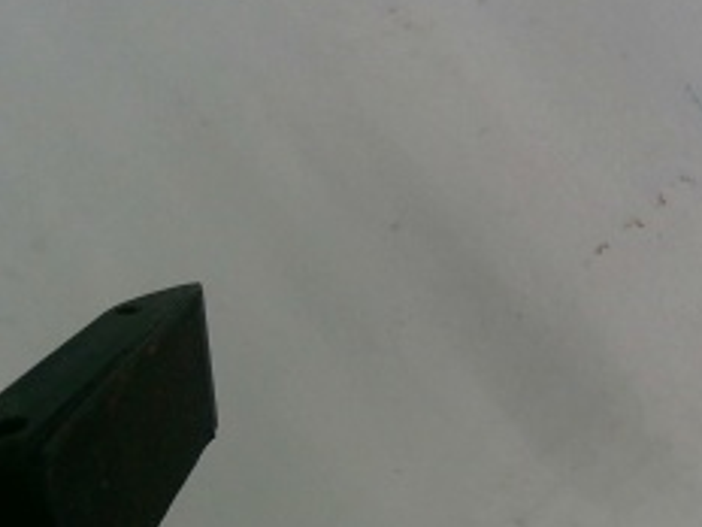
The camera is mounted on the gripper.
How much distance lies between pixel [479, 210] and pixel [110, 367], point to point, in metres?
0.123 metres

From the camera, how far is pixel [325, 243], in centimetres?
18.5 centimetres

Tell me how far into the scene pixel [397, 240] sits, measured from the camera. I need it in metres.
0.182 metres

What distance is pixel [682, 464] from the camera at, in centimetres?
17.6 centimetres

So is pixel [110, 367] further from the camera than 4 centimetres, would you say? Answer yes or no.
yes

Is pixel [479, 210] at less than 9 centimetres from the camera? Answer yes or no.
no

